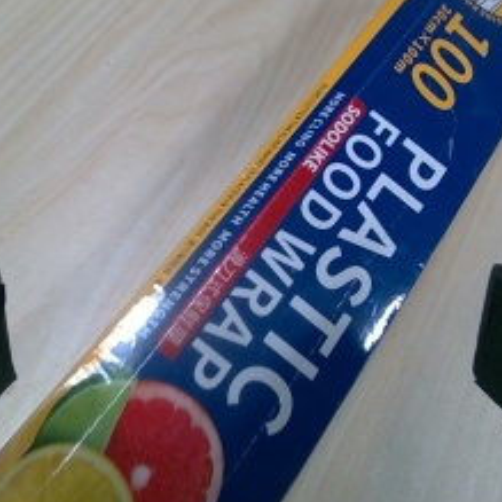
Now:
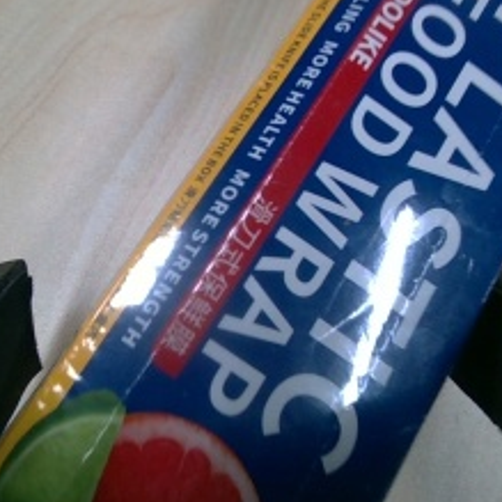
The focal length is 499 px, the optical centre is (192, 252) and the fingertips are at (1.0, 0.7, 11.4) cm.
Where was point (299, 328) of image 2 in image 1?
[257, 336]
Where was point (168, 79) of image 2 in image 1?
[178, 164]
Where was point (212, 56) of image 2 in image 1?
[213, 150]
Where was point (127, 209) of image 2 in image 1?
[138, 260]
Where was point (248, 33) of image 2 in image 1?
[242, 135]
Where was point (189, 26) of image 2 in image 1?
[198, 126]
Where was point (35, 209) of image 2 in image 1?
[68, 254]
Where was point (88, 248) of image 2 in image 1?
[106, 287]
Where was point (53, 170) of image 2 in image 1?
[85, 226]
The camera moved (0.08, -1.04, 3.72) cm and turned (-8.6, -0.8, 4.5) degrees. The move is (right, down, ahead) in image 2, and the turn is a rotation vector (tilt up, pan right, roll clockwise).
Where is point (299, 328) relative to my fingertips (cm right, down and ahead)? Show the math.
Same point in image 1: (257, 336)
Lens distortion: small
Without the rotation = (257, 336) rotated by (8.6, 0.8, -4.5) degrees = (267, 255)
Parallax in y = 255 - 328 = -73 px
Pixels from centre = 255 - 252 = 3 px
Depth = (focal length · move down - pixels from centre · move ahead) / parallax = (499 · (-1.04) - 3 · 3.72) / (-73) = (-518.96 - 11.16) / (-73) = -530.12 / (-73) = 7.3 cm
Right of the camera = (x - centre x) · depth / focal length = (299 - 192) · 7.3 / 499 = 1.6 cm
Down from the camera = (y - centre y) · depth / focal length = (328 - 252) · 7.3 / 499 = 1.1 cm
Offset = (right, down, depth) - fingertips = (1.6, 1.1, 7.3) - (1.0, 0.7, 11.4) = (0.6, 0.4, -4.1) cm
Is that point where the fingertips would close? maybe
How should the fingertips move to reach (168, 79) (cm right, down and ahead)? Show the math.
Same point in image 1: (178, 164)
Lens distortion: small
Without the rotation = (178, 164) rotated by (8.6, 0.8, -4.5) degrees = (174, 85)
Parallax in x = 174 - 168 = 6 px, too small to triangulate
Estimated depth ≈ 14.4 cm
Right of the camera = (x - centre x) · depth / focal length = (168 - 192) · 14.4 / 499 = -0.7 cm
Down from the camera = (y - centre y) · depth / focal length = (79 - 252) · 14.4 / 499 = -5.0 cm
Offset = (right, down, depth) - fingertips = (-0.7, -5.0, 14.4) - (1.0, 0.7, 11.4) = (-1.7, -5.7, 3.0) cm
Is that point where the fingertips would close? no
